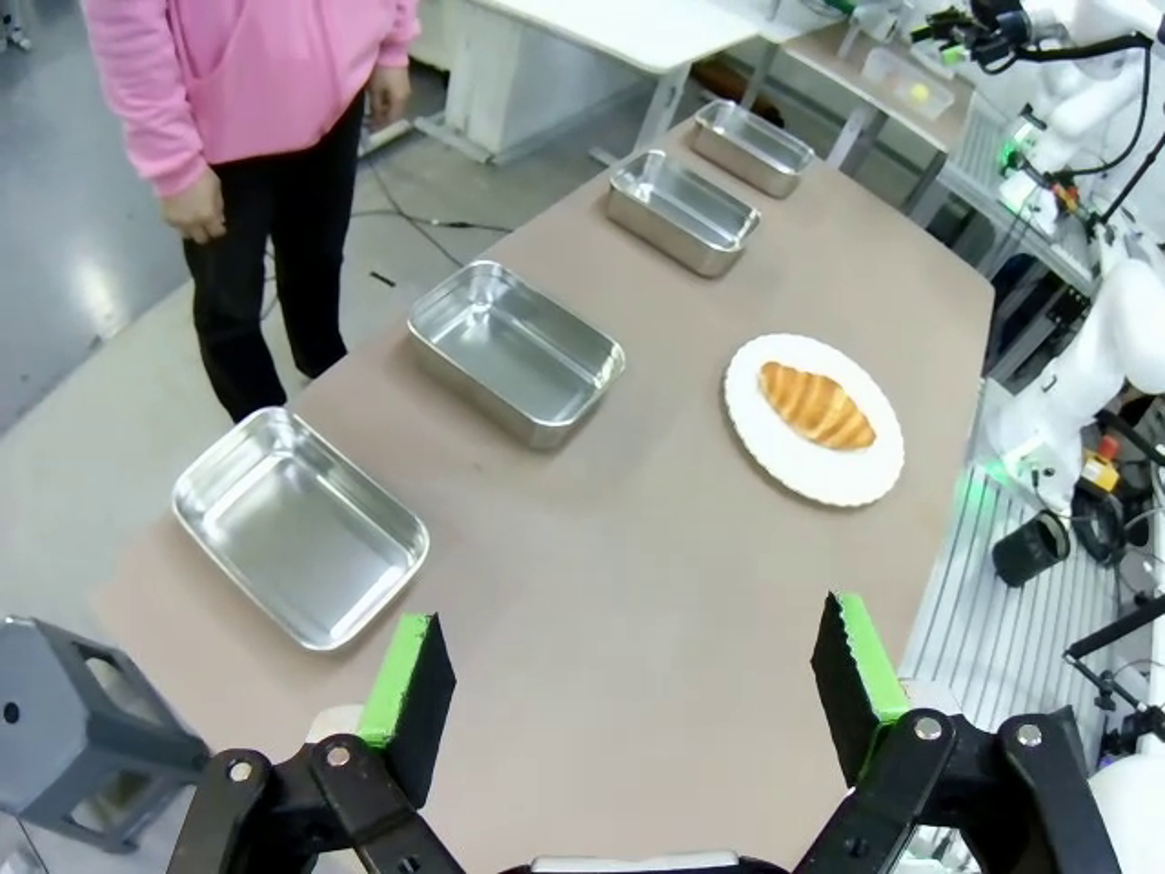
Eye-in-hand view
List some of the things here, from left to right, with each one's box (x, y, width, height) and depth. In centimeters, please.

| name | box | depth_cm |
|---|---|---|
| gray plastic part | [0, 617, 209, 235] | 64.7 |
| white table | [96, 126, 894, 746] | 53.3 |
| metal tray | [173, 408, 257, 242] | 49.1 |
| metal tray | [408, 260, 216, 190] | 64.0 |
| white table | [419, 0, 338, 162] | 123.9 |
| metal tray | [606, 151, 155, 126] | 85.3 |
| metal tray | [692, 100, 124, 98] | 89.8 |
| white plate | [724, 335, 181, 171] | 66.5 |
| croissant | [759, 362, 117, 88] | 68.0 |
| clear plastic container | [861, 47, 93, 73] | 158.5 |
| black cylindrical cup | [992, 510, 78, 76] | 79.0 |

